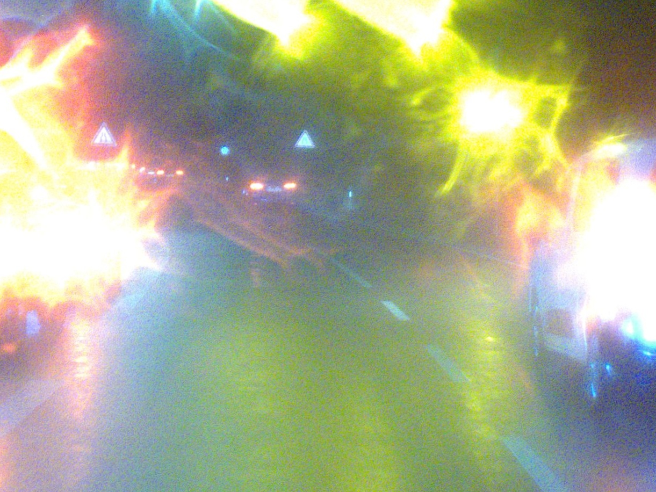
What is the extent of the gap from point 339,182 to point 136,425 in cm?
6598

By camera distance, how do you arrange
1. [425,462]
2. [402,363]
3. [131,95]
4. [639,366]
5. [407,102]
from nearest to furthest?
[425,462] < [639,366] < [402,363] < [131,95] < [407,102]

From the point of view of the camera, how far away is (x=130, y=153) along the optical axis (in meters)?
58.5

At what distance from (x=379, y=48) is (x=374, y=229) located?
7.57m

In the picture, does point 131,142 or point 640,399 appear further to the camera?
point 131,142

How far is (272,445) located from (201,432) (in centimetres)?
69

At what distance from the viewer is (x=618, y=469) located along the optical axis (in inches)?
425

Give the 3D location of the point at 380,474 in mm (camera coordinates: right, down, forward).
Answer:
(275, 1190, 9686)

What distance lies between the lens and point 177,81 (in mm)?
58523

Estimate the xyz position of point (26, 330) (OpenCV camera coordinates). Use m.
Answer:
(-2.50, 0.70, 15.35)

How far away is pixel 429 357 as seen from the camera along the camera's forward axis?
1591cm

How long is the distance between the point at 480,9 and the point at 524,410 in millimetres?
41472

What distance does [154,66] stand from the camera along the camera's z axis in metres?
58.4

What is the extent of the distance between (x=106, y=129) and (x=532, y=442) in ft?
159

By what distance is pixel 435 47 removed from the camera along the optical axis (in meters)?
68.9

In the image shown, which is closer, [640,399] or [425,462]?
[425,462]

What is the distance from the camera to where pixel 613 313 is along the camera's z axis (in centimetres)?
1098

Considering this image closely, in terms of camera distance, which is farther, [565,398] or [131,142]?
[131,142]

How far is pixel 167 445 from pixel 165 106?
4840cm

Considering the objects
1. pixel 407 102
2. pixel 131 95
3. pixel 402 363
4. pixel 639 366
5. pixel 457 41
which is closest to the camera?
pixel 639 366

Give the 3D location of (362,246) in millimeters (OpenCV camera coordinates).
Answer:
(1455, 19, 77556)

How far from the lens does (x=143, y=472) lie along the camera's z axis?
973 centimetres

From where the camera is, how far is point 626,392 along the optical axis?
1117 cm
